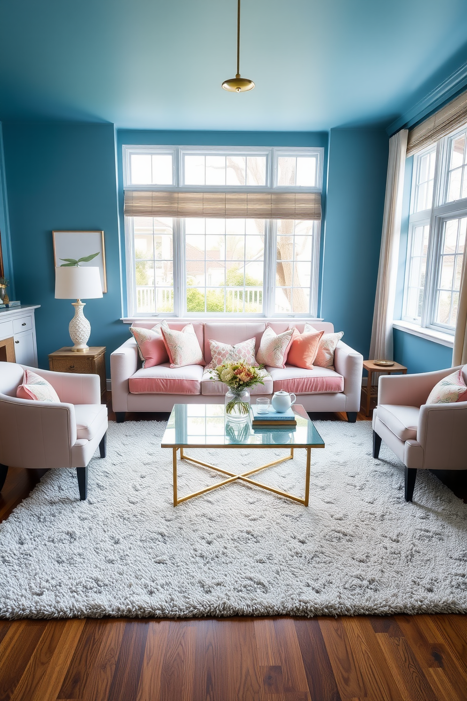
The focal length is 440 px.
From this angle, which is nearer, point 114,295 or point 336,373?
point 336,373

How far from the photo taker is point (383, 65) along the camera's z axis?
3273mm

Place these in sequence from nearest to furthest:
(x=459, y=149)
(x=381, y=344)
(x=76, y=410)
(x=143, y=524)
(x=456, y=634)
1. (x=456, y=634)
2. (x=143, y=524)
3. (x=76, y=410)
4. (x=459, y=149)
5. (x=381, y=344)

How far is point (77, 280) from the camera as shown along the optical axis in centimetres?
426

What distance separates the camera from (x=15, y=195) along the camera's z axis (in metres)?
4.76

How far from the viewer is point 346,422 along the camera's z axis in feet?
13.4

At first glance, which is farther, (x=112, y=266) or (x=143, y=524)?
(x=112, y=266)

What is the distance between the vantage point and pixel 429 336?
396 centimetres

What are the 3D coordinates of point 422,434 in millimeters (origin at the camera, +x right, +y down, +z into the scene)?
(1131, 500, 2615)

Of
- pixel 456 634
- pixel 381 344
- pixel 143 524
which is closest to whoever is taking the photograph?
pixel 456 634

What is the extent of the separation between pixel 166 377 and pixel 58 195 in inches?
98.0

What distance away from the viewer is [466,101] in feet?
11.0

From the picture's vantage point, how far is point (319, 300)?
16.7 feet

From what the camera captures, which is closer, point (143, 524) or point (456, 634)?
point (456, 634)

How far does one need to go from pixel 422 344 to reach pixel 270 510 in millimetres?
2459

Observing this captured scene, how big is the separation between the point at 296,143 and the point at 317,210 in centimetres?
77

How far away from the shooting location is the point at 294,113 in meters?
4.31

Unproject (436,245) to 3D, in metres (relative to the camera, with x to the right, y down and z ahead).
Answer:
(1.87, -0.97, 4.03)

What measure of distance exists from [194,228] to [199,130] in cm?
105

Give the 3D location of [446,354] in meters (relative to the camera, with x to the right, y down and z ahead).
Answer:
(1.84, 0.03, 3.78)

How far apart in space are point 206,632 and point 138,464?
5.06 feet

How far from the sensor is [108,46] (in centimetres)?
303

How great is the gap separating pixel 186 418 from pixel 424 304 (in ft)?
8.68
